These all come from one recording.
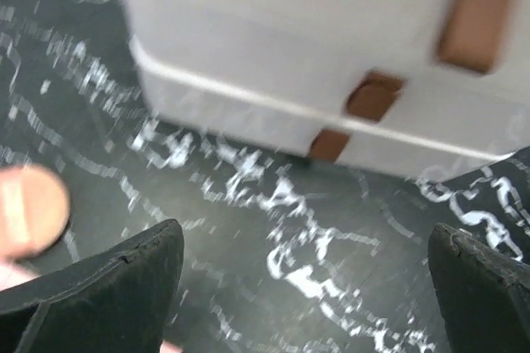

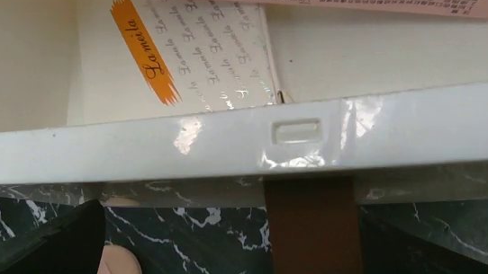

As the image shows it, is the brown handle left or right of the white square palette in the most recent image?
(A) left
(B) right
(B)

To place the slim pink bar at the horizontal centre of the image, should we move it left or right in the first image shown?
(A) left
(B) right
(B)

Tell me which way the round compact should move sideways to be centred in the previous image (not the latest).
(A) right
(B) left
(A)

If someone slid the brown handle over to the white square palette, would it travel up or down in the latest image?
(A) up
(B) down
(A)

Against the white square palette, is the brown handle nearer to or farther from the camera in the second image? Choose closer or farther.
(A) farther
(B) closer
(B)

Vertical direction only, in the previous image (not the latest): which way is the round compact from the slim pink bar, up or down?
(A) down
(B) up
(B)

